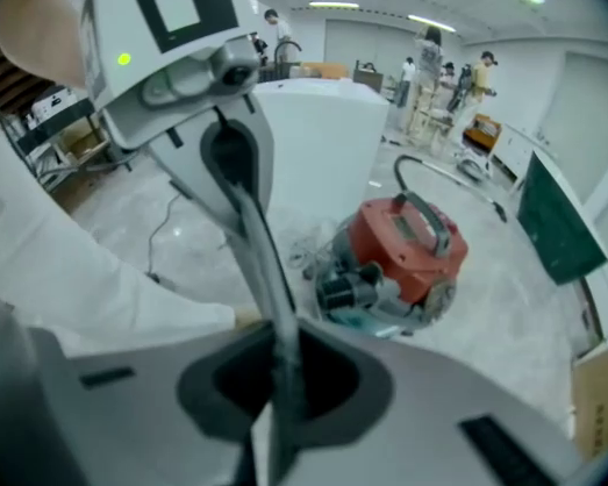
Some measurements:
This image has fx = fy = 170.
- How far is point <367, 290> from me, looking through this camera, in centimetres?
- Close to 26.8 cm.
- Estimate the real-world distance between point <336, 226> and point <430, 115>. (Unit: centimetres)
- It's about 200.8 cm.
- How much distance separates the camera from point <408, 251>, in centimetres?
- The camera is 26.2 cm from point <408, 251>.
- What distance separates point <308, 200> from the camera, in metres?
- 0.864 m from the camera.
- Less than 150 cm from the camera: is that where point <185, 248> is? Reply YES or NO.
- YES
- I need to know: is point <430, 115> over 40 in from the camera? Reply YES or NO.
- YES
